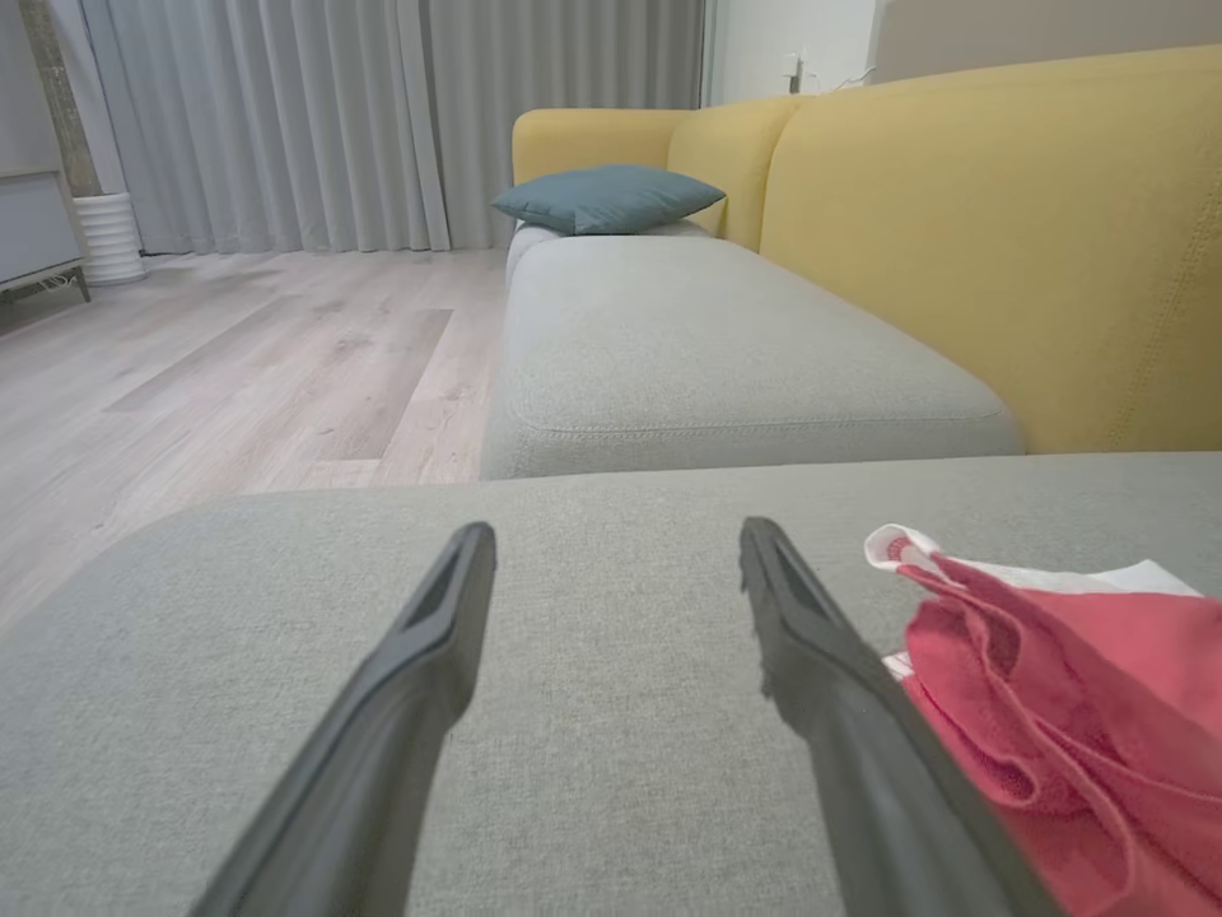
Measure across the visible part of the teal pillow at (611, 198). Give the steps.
Actual size: about 64.8 cm
Endpoints: (493, 202), (724, 196)
Size in pixels = sqrt((724 - 493)^2 + (202 - 196)^2) = 231 px
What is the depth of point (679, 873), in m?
0.188
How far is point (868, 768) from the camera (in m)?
0.065
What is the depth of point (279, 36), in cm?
292.7
